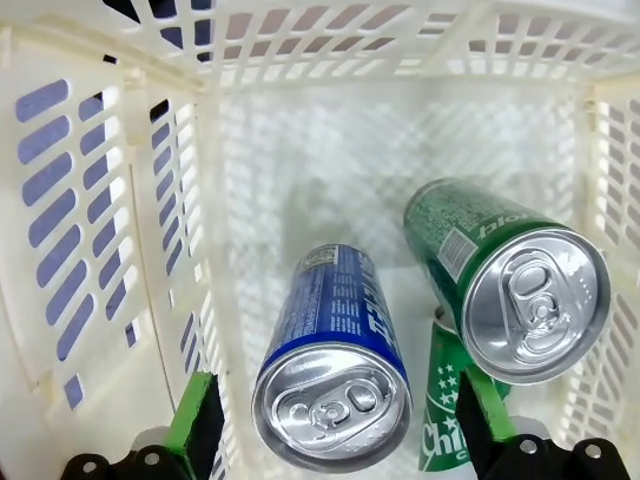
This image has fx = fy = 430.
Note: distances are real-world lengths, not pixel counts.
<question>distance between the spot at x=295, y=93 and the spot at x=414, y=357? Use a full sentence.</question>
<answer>The 3D distance between the spot at x=295, y=93 and the spot at x=414, y=357 comes to 17.7 cm.</answer>
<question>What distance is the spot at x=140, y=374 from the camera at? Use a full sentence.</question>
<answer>Looking through the camera, the spot at x=140, y=374 is about 15.1 cm away.</answer>
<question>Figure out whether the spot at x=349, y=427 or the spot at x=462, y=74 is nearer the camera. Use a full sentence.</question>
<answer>When the spot at x=462, y=74 and the spot at x=349, y=427 are compared by distance to the camera, the closer is the spot at x=349, y=427.</answer>
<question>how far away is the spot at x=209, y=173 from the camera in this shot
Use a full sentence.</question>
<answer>The spot at x=209, y=173 has a depth from the camera of 24.3 cm.</answer>
